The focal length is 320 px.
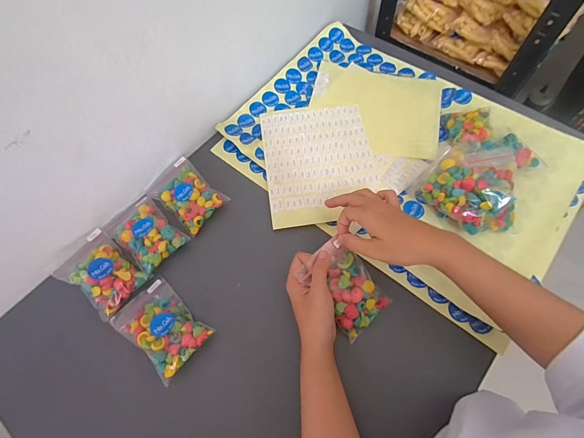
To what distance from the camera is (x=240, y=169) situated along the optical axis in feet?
1.64

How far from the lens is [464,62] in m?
0.61

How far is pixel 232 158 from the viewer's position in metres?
0.51

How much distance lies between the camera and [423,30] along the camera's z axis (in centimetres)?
64.2

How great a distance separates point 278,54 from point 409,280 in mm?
423

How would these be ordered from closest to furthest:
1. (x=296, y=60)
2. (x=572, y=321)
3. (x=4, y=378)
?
(x=572, y=321) < (x=4, y=378) < (x=296, y=60)

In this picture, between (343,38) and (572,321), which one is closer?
(572,321)

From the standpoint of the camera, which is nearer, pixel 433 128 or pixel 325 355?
pixel 325 355

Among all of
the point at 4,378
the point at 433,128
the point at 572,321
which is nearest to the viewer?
the point at 572,321

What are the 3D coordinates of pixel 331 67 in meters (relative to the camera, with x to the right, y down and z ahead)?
(0.068, -0.263, 0.562)

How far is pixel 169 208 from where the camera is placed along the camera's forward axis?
1.522 ft

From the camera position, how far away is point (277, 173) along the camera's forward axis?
0.48 m

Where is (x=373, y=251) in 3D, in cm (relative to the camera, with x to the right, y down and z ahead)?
(8.5, 3.4, 33.9)

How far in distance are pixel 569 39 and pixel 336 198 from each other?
1.47m

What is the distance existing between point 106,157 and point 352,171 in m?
0.33

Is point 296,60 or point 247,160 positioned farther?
point 296,60

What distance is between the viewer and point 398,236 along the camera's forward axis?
1.079ft

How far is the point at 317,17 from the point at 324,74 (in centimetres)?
12.5

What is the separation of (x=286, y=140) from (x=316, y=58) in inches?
7.53

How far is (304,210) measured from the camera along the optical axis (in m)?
0.46

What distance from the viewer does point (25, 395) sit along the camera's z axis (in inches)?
14.61

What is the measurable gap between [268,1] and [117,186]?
0.36 metres

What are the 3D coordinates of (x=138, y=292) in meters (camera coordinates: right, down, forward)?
(-0.199, 0.094, 0.417)
